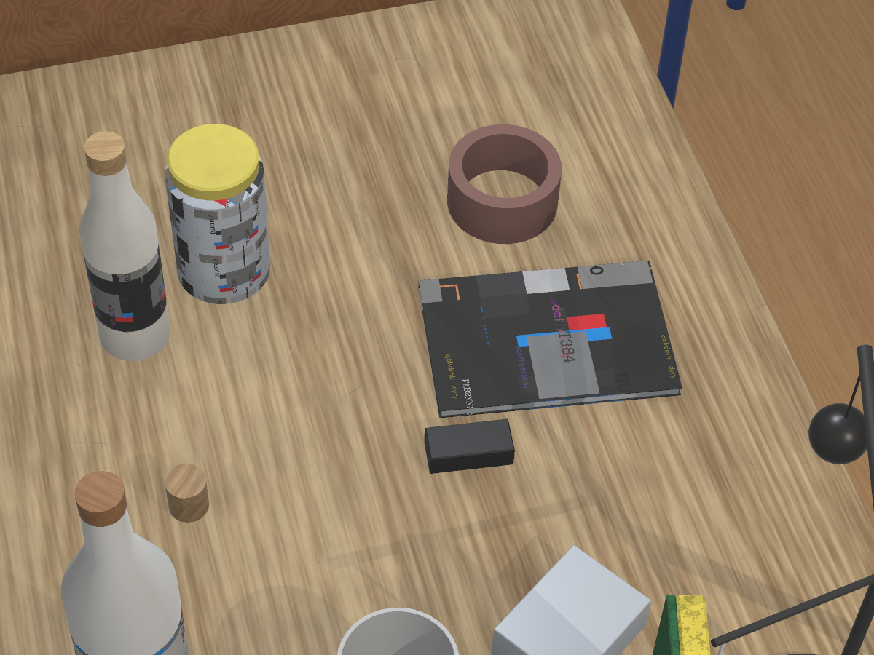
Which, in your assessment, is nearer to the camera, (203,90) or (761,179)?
(203,90)

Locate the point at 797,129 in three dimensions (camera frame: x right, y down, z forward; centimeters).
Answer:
(49.4, -27.1, 265.4)

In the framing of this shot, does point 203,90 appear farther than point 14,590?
Yes

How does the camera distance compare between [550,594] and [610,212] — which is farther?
[610,212]

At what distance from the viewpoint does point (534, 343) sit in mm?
1626

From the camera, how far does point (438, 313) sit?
5.391ft

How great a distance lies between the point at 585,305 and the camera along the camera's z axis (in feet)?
5.42

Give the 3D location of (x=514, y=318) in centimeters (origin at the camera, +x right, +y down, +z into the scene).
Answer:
(6.6, -0.8, 164.2)

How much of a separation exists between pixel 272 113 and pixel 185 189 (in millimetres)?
268

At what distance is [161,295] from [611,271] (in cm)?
38.9

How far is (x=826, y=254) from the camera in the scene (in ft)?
8.27

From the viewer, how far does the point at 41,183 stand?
173.5 cm

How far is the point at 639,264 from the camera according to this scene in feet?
5.52

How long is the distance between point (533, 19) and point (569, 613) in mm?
677

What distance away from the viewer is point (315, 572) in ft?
4.92

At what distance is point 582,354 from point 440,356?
4.69 inches

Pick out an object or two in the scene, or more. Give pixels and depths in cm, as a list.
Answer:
- jar (218, 213): 155.6 cm
- cylinder (186, 493): 149.7 cm

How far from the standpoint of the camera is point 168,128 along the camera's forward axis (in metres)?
1.78
